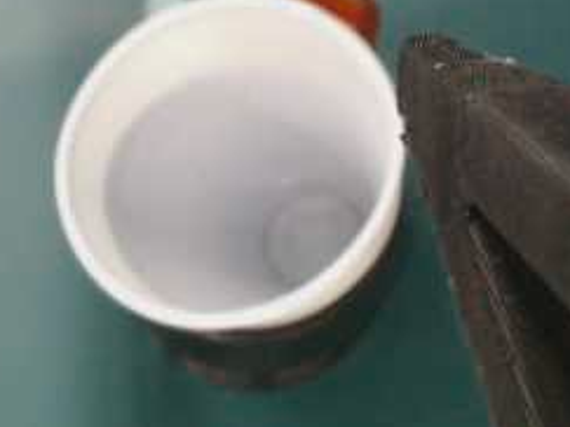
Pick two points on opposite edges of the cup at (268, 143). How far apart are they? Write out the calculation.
True size: about 8.0 cm
Endpoints: (136, 316), (357, 29)
Size in the image = sqrt((357 - 136)^2 + (316 - 29)^2) = 362 px
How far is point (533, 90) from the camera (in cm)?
10.1
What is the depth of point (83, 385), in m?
0.398
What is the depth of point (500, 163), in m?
0.095
